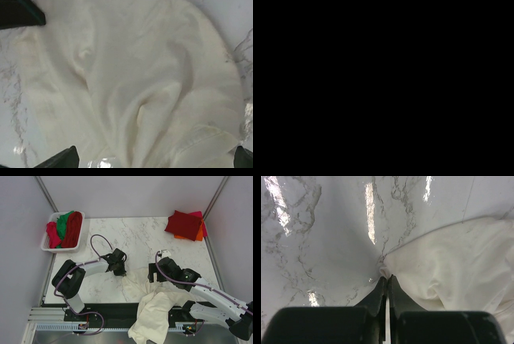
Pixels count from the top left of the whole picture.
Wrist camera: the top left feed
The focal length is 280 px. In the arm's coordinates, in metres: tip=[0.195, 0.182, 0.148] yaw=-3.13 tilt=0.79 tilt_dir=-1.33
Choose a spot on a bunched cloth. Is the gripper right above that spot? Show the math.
Bunched cloth: pixel (138, 72)
Spot straight below the gripper: (186, 122)
Gap right in the image ≈ -0.049 m
Gap up in the image ≈ 0.051 m
Image right, in the arm's axes = (cos(yaw), sin(yaw)) = (cos(-3.13), sin(-3.13)) = (-1.000, -0.012)
Image up, in the arm's axes = (-sin(yaw), cos(yaw)) = (0.012, -1.000)
Move = gap right · image right + gap up · image up = -0.049 · (-1.000, -0.012) + 0.051 · (0.012, -1.000) = (0.050, -0.050) m
Goal = tip + move = (0.195, 0.182) + (0.050, -0.050) = (0.245, 0.132) m
Length of the move = √(0.050² + (-0.050)²) = 0.071 m
Lined up (within 0.02 m)? 0.071 ≥ 0.02, so no
